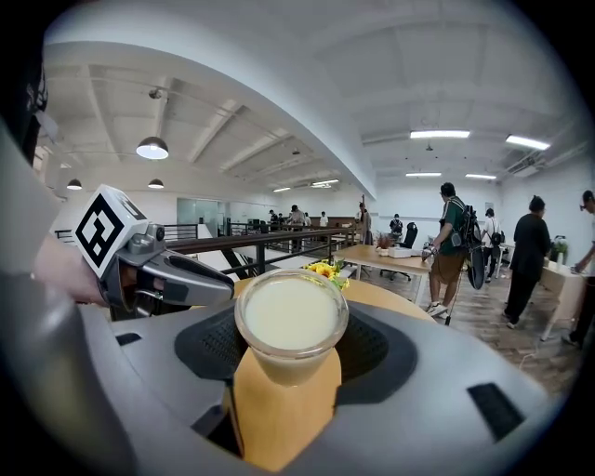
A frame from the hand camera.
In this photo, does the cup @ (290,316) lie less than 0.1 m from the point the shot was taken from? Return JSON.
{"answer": true}
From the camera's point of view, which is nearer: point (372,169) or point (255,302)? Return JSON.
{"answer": "point (255,302)"}
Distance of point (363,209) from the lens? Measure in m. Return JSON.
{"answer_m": 2.72}
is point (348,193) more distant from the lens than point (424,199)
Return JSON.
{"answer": true}
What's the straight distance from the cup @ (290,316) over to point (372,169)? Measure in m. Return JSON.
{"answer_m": 6.01}
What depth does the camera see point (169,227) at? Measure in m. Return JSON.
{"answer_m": 4.60}
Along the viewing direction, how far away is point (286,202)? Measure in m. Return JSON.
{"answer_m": 6.48}
